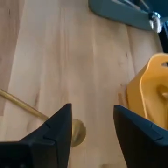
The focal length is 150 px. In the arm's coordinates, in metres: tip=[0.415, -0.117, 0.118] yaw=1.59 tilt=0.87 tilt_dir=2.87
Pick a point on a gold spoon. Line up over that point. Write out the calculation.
Gold spoon: pixel (10, 97)
Going straight down, the gripper lands at: (61, 133)
Offset right in the picture ≈ -0.076 m
Offset up in the picture ≈ 0.043 m
Picture right, in the arm's axes = (cos(yaw), sin(yaw)) = (cos(1.59), sin(1.59)) = (-0.019, 1.000)
Picture up, in the arm's axes = (-sin(yaw), cos(yaw)) = (-1.000, -0.019)
Move = offset right * picture right + offset up * picture up = -0.076 * (-0.019, 1.000) + 0.043 * (-1.000, -0.019) = (-0.042, -0.077) m
Goal = tip + move = (0.415, -0.117) + (-0.042, -0.077) = (0.373, -0.194) m
Length of the move = sqrt((-0.042)^2 + (-0.077)^2) = 0.088 m
Lined up already (within 0.02 m)? 0.088 >= 0.02, so no
